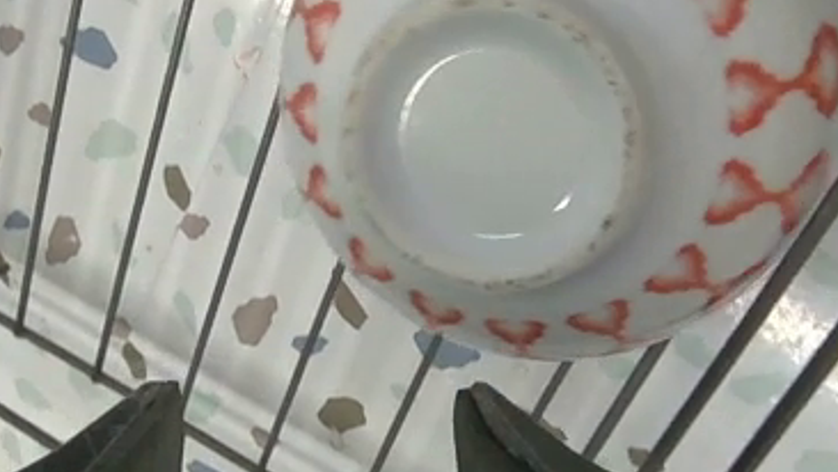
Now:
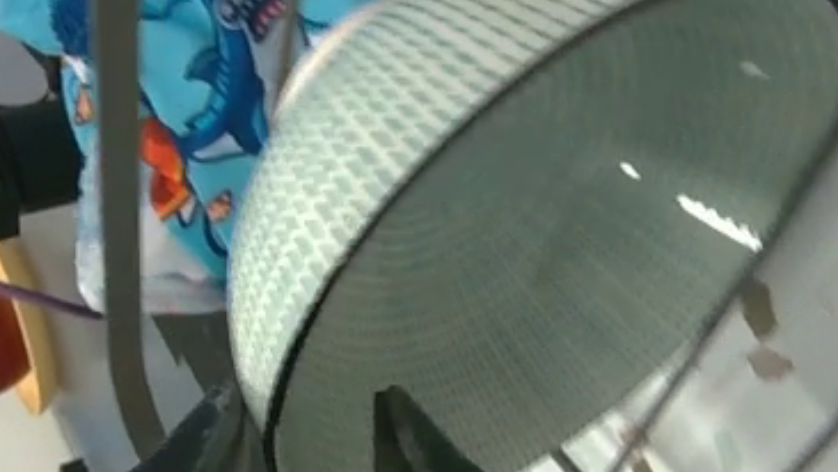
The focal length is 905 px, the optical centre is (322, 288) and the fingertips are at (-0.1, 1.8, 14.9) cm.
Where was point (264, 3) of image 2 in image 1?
out of view
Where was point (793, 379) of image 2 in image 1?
[210, 230]
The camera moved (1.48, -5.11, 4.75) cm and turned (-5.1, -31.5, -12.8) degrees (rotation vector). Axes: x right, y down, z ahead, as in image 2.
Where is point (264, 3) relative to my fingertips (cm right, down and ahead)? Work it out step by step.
In image 1: out of view, so can't triangulate
Depth ≈ 28.8 cm
Right of the camera = (x − centre x) × depth / focal length = (264 − 322) × 28.8 / 905 = -1.8 cm
Down from the camera = (y − centre y) × depth / focal length = (3 − 288) × 28.8 / 905 = -9.1 cm
Offset = (right, down, depth) − fingertips = (-1.8, -9.1, 28.8) − (-0.1, 1.8, 14.9) = (-1.7, -10.9, 13.9) cm
Is that point where the fingertips would close? no
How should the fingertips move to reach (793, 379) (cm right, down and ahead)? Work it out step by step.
In image 1: (210, 230)
Lens distortion: small
Corrected for the turn = (210, 230) rotated by (5.1, 31.5, 12.8) degrees = (759, 172)
Shift in y = 172 − 379 = -207 px
Pixels from centre = 172 − 288 = -116 px
Depth = (focal length × move down − pixels from centre × move ahead) / shift = (905 × (-5.11) − (-116) × 4.75) / (-207) = (-4624.55 − (-551)) / (-207) = -4073.55 / (-207) = 19.7 cm
Right of the camera = (x − centre x) × depth / focal length = (793 − 322) × 19.7 / 905 = 10.3 cm
Down from the camera = (y − centre y) × depth / focal length = (379 − 288) × 19.7 / 905 = 2.0 cm
Offset = (right, down, depth) − fingertips = (10.3, 2.0, 19.7) − (-0.1, 1.8, 14.9) = (10.4, 0.2, 4.8) cm
Is that point where the fingertips would close? no
